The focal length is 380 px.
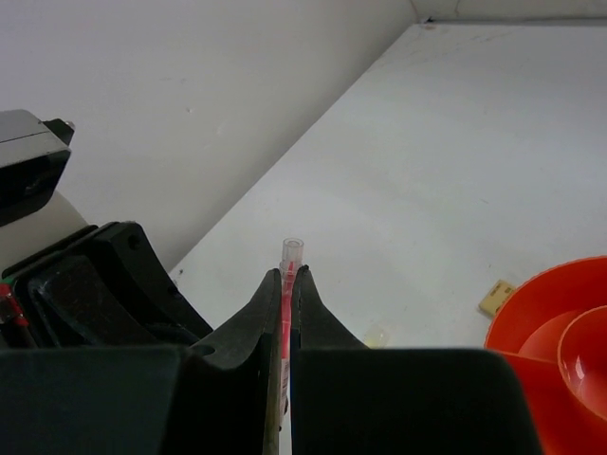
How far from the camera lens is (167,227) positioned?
0.716m

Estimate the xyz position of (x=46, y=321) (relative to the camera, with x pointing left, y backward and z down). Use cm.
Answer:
(10.2, -14.7, 3.6)

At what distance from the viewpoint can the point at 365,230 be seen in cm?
48.6

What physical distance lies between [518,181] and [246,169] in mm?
481

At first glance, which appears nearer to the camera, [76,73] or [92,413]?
[92,413]

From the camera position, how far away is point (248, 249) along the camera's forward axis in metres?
0.604

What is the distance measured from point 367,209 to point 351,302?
134mm

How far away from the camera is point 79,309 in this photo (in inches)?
5.80

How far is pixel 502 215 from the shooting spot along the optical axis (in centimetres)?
39.0

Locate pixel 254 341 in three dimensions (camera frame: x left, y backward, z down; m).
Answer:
(0.011, -0.078, 0.023)

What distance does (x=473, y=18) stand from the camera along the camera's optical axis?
0.624 meters

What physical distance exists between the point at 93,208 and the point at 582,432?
0.701 meters

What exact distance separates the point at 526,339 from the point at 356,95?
20.87 inches

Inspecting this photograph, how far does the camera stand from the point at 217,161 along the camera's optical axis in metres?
0.700

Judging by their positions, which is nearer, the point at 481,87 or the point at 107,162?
the point at 481,87

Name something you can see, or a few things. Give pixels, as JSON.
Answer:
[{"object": "clear cap", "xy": [291, 248]}]

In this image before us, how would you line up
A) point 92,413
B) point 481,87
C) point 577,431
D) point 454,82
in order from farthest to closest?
point 454,82, point 481,87, point 577,431, point 92,413

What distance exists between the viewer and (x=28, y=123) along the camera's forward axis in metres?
0.139
